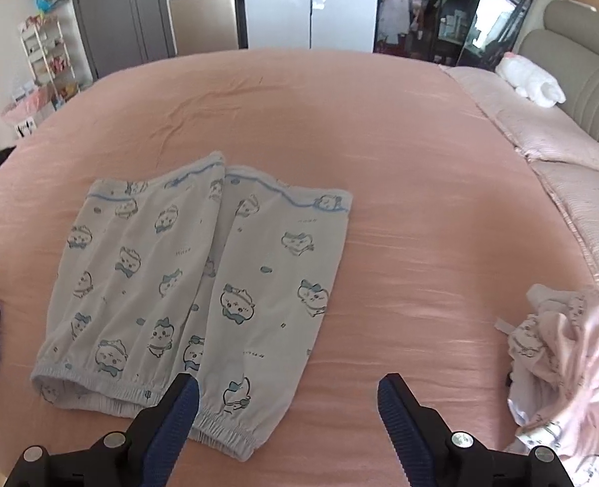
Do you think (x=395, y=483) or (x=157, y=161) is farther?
(x=157, y=161)

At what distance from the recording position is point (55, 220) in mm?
439

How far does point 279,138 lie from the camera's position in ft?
1.79

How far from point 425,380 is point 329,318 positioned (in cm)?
11.6

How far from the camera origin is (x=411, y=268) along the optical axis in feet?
1.15

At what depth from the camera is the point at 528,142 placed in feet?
1.77

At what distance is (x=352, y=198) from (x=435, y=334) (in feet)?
0.71

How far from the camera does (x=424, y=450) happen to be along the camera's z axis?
0.213 ft

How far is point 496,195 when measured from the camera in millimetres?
449

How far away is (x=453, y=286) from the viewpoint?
330mm

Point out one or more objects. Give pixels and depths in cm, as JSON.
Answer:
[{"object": "pink bedsheet", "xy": [416, 258], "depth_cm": 35.9}]

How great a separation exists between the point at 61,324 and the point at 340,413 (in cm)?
33.0

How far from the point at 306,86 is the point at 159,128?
37.6 cm

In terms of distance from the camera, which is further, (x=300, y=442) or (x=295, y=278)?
(x=295, y=278)

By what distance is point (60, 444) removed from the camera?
204mm

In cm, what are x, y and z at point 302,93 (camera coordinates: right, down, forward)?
(0.9, -37.0, 69.5)

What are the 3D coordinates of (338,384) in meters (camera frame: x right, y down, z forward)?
(0.037, 0.128, 0.261)

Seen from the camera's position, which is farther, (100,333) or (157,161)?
(157,161)
